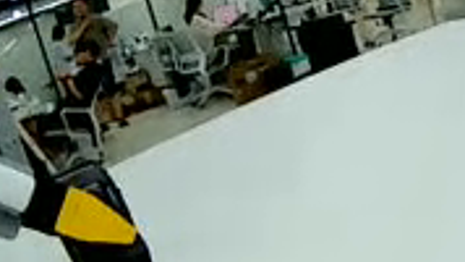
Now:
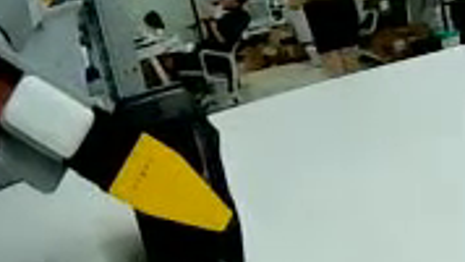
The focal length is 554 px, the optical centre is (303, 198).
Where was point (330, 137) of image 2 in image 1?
[198, 178]
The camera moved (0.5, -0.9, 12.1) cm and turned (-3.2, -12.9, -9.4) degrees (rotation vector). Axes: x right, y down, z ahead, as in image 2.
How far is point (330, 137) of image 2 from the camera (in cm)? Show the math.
Match in image 1: (198, 178)
Lens distortion: small
Without the rotation = (198, 178) rotated by (3.2, 12.9, 9.4) degrees = (330, 141)
Shift in y = 141 - 137 = 4 px, too small to triangulate
Depth by eye ≈ 43.3 cm
